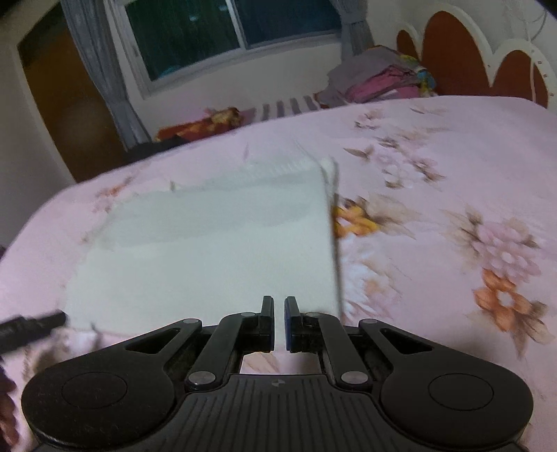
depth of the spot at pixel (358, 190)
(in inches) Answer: The spot at pixel (358, 190) sits about 12.5in away.
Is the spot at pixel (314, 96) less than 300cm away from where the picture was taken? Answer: Yes
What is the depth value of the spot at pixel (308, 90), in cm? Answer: 174.0cm or so.
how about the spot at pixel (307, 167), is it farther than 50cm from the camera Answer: No
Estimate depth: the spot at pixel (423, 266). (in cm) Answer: Somewhere near 21.1cm.
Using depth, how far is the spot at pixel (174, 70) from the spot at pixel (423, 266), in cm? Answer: approx 221.0cm
